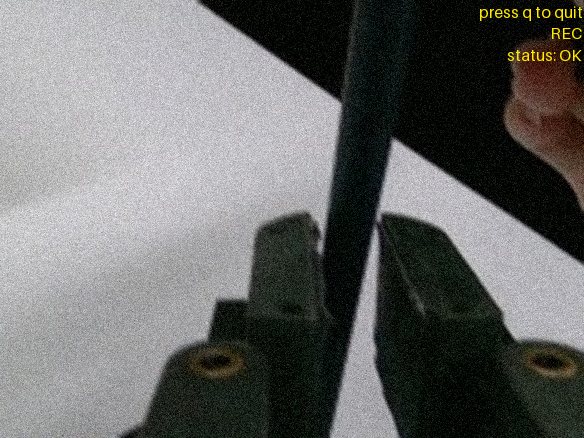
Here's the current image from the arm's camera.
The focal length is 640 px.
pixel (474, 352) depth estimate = 3.1 in
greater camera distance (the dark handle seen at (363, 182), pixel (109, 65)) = pixel (109, 65)
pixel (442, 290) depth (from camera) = 3.4 in
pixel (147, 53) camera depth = 16.5 in
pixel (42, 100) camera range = 12.6 in
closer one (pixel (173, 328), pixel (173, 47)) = pixel (173, 328)
